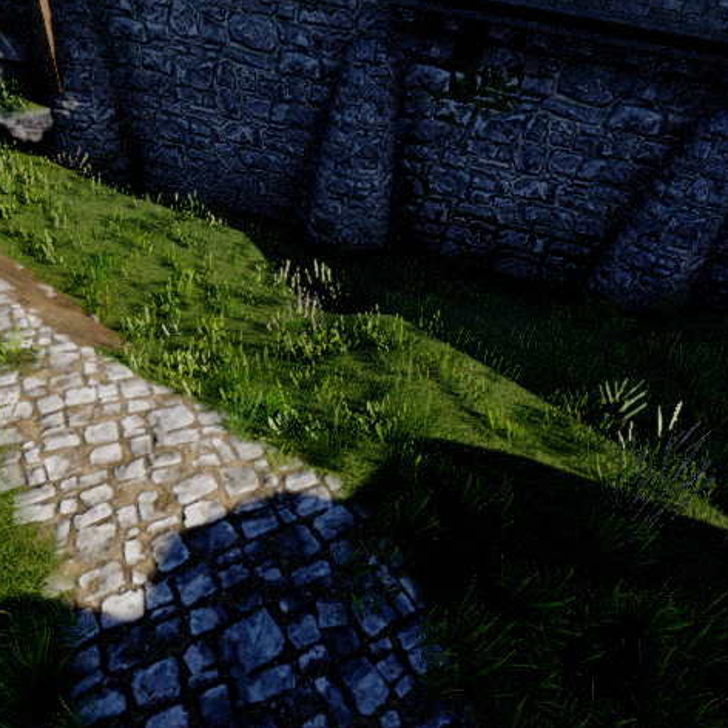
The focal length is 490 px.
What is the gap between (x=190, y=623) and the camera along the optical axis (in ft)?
14.0

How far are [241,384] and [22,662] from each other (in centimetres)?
395

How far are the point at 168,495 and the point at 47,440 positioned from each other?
1.61 m

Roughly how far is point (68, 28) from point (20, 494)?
542 inches

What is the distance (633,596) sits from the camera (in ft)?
16.6

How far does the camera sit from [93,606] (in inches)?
167

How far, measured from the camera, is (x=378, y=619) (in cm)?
457

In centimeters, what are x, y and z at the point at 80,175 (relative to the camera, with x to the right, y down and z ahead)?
(-835, -560, 1414)

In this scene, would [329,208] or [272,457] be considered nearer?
[272,457]

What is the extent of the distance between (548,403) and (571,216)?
296 inches

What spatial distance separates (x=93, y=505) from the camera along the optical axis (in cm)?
494

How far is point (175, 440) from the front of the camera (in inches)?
224

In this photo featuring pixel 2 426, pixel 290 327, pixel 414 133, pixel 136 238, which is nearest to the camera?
pixel 2 426

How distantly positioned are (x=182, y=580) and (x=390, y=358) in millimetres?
4196

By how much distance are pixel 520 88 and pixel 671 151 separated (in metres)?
3.86

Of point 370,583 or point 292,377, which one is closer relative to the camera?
point 370,583

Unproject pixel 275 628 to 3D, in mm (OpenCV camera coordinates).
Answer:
(-770, 2275, 4364)

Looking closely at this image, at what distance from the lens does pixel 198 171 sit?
15168 mm

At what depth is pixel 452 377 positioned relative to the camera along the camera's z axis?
26.1 ft

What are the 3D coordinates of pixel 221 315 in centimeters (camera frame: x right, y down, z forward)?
(-251, -87, 858)

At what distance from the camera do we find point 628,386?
347 inches

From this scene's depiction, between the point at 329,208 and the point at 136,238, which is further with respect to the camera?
the point at 329,208

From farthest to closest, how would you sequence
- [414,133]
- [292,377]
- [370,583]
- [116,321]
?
[414,133], [116,321], [292,377], [370,583]
